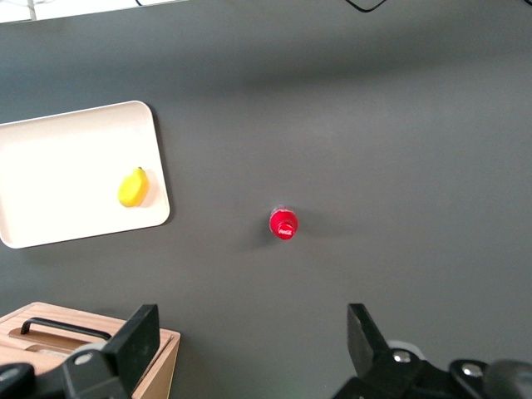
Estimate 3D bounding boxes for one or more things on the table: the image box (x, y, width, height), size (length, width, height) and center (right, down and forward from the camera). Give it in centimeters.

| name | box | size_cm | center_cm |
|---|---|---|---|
| red bottle | [269, 205, 29, 35] | [4.9, 4.7, 15.5] | [3.3, 3.9, 61.4] |

